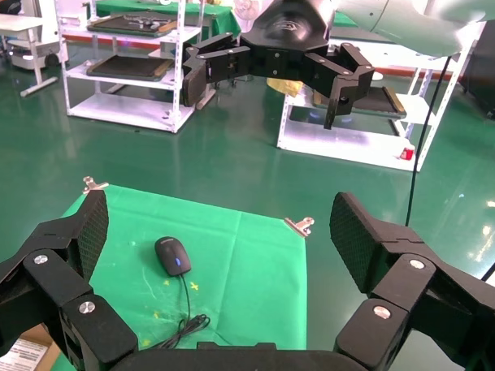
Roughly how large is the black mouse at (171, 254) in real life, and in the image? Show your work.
Real span ~ 8.8 cm
Edges: (163, 237), (181, 273)
Span in the image = sqrt((181 - 163)**2 + (273 - 237)**2) = 40 px
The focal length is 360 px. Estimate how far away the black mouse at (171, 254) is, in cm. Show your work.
Distance = focal length * real span / span in the image = 360 * 8.8 / 40 = 79.2 cm
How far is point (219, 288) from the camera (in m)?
0.709
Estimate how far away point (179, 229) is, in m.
0.845
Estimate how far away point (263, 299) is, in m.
0.695
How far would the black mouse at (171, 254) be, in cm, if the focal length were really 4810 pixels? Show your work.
Distance = focal length * real span / span in the image = 4810 * 8.8 / 40 = 1058.2 cm
